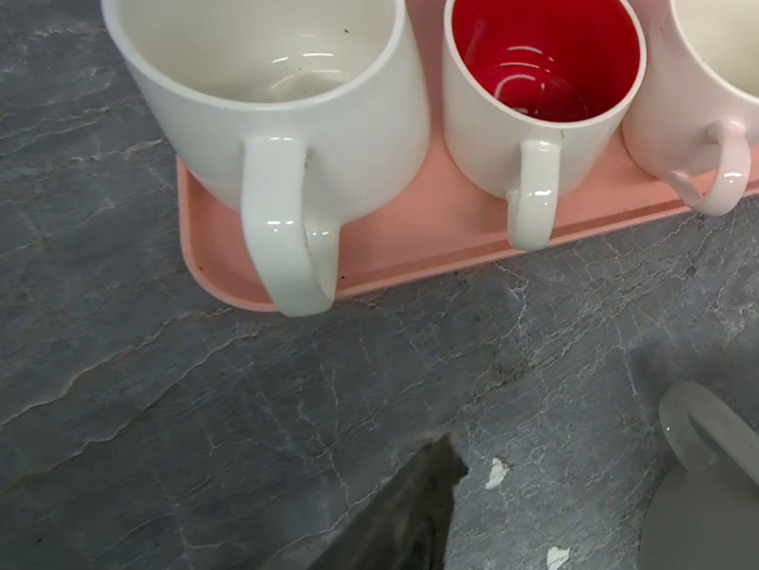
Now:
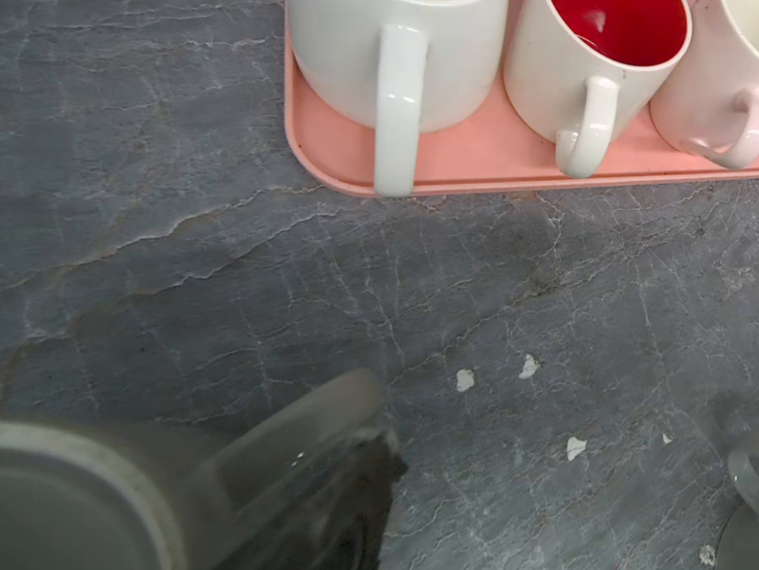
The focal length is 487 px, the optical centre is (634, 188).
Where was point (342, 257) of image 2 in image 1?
[270, 383]
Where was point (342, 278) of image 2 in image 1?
[271, 408]
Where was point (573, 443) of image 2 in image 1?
[554, 554]
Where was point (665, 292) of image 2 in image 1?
[653, 352]
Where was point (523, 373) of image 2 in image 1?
[490, 482]
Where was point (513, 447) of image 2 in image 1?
out of view
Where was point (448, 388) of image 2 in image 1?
hidden
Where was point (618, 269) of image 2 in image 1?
[596, 334]
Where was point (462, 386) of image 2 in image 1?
hidden
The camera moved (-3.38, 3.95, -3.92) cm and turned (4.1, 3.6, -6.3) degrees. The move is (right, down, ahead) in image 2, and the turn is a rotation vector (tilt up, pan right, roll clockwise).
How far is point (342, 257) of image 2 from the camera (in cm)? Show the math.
Same point in image 1: (270, 383)
Lens distortion: small, but non-square pixels can throw off triangulation
Estimated depth ~ 21.7 cm
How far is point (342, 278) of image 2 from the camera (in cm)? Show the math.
Same point in image 1: (271, 408)
Lens distortion: small, but non-square pixels can throw off triangulation
Estimated depth ~ 21.4 cm
